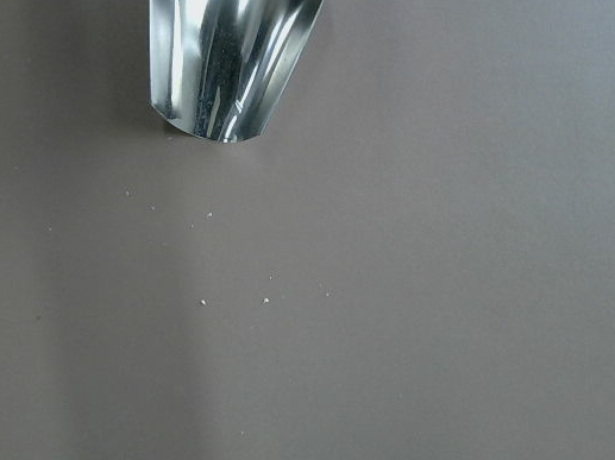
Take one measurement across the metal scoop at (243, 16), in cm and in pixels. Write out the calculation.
Physical size ≈ 9.2 cm
Edge pixels: (149, 16), (317, 16)
Size in the image = 317 - 149 = 168 px
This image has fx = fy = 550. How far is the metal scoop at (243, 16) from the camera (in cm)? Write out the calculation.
Distance from the camera = focal length * physical size / size in the image = 550 * 9.2 / 168 = 30.1 cm
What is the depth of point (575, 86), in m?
0.329
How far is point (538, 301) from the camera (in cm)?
33.8
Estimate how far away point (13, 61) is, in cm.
34.2
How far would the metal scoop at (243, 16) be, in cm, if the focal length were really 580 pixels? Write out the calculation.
Distance from the camera = focal length * physical size / size in the image = 580 * 9.2 / 168 = 31.8 cm
